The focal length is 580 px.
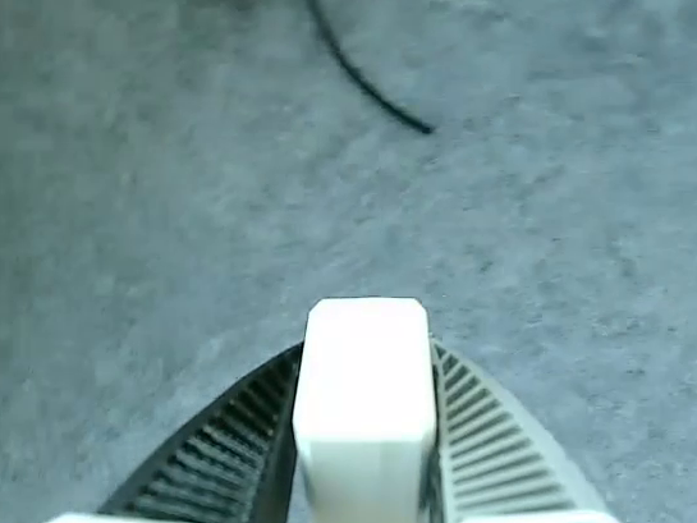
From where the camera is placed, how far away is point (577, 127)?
8.90 inches

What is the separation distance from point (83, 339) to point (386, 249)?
0.160m

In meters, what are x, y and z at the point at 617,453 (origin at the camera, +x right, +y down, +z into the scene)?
(0.117, 0.084, 0.248)

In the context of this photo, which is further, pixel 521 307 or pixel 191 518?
pixel 521 307

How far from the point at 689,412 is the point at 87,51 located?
0.991 ft

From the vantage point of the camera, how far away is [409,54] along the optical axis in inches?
9.19

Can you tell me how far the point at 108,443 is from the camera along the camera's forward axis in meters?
0.300

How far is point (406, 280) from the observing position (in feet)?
0.827

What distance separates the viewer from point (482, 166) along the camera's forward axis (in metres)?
0.236

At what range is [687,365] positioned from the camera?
235 mm

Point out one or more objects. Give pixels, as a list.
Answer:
- white block (365, 443)

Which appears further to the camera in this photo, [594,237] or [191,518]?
[594,237]

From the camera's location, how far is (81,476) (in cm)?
30.7

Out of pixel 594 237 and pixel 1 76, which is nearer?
pixel 594 237

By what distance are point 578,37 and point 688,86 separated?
0.045 m

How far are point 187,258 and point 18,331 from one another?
103mm

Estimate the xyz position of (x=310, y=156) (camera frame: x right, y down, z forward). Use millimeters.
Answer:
(-16, -45, 249)

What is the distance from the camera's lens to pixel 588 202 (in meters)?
0.231
